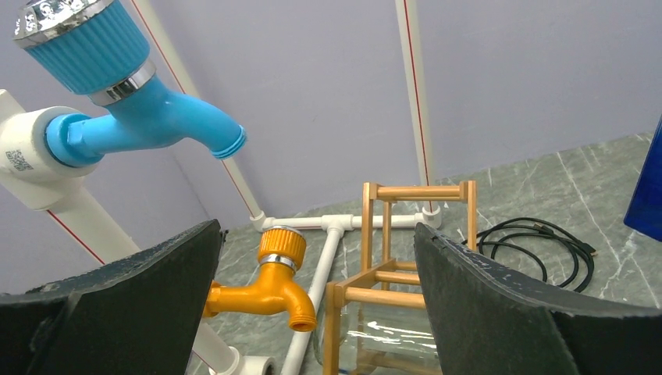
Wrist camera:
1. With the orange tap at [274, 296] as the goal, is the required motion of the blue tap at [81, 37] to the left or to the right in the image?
Right
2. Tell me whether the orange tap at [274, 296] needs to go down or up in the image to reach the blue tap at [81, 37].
Up
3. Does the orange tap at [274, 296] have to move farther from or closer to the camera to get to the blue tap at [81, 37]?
Closer
